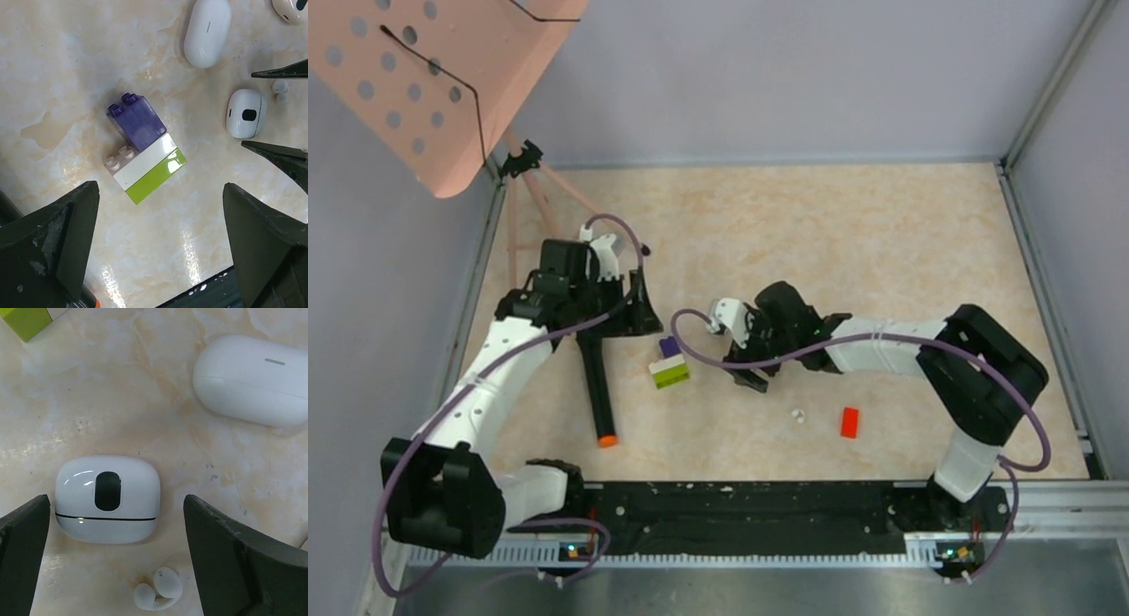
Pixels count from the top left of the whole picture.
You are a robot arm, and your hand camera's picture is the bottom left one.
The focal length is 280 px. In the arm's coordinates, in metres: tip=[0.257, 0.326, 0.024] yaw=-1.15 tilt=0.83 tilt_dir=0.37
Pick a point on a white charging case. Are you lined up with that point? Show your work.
White charging case: pixel (107, 498)
Spot straight below the gripper: (116, 501)
Offset right in the image: about -0.005 m
Offset up in the image: about 0.004 m
Image right, in the arm's axes = (cos(yaw), sin(yaw)) = (cos(-1.15), sin(-1.15)) = (0.408, -0.913)
Image up, in the arm's axes = (-sin(yaw), cos(yaw)) = (0.913, 0.408)
Move = offset right * image right + offset up * image up = -0.005 * (0.408, -0.913) + 0.004 * (0.913, 0.408) = (0.002, 0.006) m
Goal = tip + move = (0.257, 0.326) + (0.002, 0.006) = (0.259, 0.332) m
Length of the move = sqrt(0.002^2 + 0.006^2) = 0.006 m
Lined up (within 0.02 m)? 0.006 < 0.02, so yes
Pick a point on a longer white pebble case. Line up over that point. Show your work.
Longer white pebble case: pixel (260, 379)
Spot straight below the gripper: (116, 501)
Offset right in the image: about 0.067 m
Offset up in the image: about 0.062 m
Image right, in the arm's axes = (cos(yaw), sin(yaw)) = (cos(-1.15), sin(-1.15)) = (0.408, -0.913)
Image up, in the arm's axes = (-sin(yaw), cos(yaw)) = (0.913, 0.408)
Move = offset right * image right + offset up * image up = 0.067 * (0.408, -0.913) + 0.062 * (0.913, 0.408) = (0.084, -0.036) m
Goal = tip + move = (0.257, 0.326) + (0.084, -0.036) = (0.341, 0.290) m
Length of the move = sqrt(0.084^2 + (-0.036)^2) = 0.091 m
Lined up to begin with (within 0.02 m)? 0.091 >= 0.02, so no
